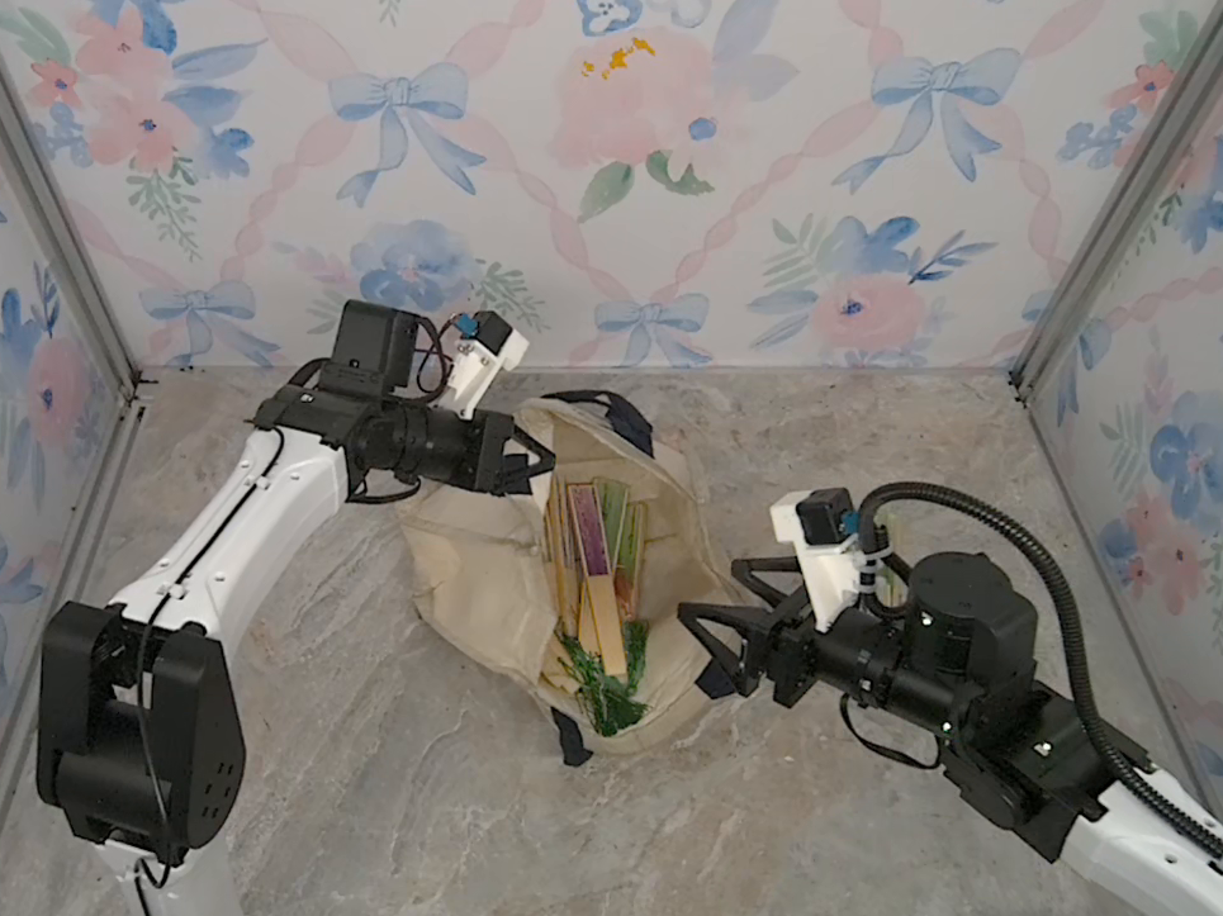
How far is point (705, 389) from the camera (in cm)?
122.8
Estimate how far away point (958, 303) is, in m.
1.19
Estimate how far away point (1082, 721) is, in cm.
51.8
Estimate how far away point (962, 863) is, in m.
0.85
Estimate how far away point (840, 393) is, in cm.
122.0
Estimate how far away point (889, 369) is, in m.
1.27
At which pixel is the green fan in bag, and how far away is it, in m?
(614, 701), 0.922 m
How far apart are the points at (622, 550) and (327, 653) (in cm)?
33.0
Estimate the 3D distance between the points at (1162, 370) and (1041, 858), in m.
0.70
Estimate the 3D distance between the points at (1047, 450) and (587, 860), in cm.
81.7
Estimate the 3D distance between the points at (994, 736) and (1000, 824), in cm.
5.0
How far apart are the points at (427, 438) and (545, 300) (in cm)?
50.0
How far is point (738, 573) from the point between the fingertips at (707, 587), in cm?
3.8
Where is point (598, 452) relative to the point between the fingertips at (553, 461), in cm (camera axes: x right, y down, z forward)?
4.0, -0.8, -0.3
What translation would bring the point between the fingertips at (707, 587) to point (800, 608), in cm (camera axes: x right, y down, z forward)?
4.9, 0.5, -7.9
